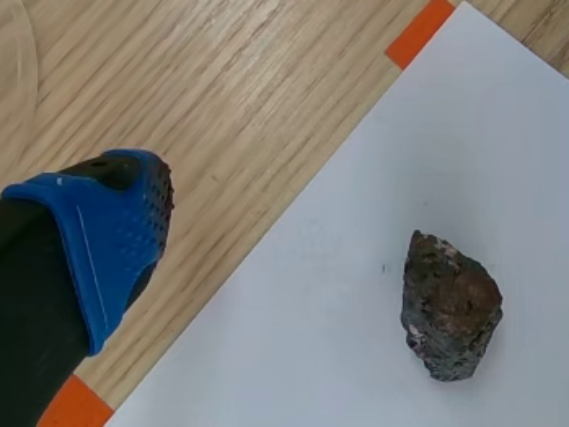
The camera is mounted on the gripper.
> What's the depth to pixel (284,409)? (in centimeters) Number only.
13.6
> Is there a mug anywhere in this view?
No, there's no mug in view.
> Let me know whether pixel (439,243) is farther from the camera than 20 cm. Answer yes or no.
no
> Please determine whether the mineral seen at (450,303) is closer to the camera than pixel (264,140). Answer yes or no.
yes
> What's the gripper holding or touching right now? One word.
Nothing
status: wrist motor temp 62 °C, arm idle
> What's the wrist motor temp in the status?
62 °C
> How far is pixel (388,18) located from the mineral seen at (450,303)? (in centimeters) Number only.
6.7
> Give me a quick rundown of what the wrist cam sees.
A rough, dark brown rock sits on a white sheet laid over a light wood-grain surface. A black gripper finger with a blue textured tip comes in from the left. Orange strips show along the edge of the sheet at the top and bottom left.
